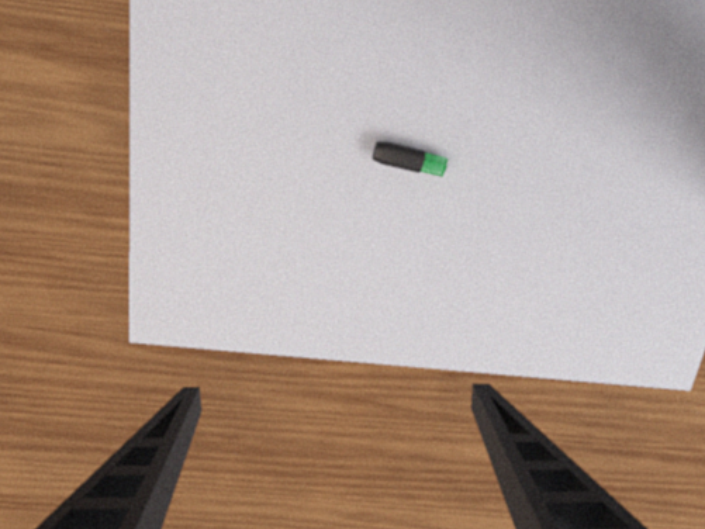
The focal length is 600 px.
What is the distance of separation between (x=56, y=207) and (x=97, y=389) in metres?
0.136

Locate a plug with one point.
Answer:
(408, 158)

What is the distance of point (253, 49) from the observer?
357 mm

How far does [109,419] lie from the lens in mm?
444

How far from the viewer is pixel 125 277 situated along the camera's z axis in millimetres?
405

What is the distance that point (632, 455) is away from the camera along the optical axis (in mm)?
480

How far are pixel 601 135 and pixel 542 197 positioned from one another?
0.172 feet

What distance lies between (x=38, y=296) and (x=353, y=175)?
0.229 meters

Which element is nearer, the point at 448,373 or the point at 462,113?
the point at 462,113

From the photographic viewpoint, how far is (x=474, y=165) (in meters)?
0.390

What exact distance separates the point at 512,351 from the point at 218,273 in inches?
8.50

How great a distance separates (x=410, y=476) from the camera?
476mm

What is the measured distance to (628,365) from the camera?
1.476 feet

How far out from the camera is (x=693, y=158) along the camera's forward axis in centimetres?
39.6

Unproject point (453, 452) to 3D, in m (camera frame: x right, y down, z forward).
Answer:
(0.078, 0.144, 0.470)

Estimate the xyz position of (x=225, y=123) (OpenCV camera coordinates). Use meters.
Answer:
(-0.079, -0.088, 0.372)

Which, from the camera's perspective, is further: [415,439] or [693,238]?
[415,439]
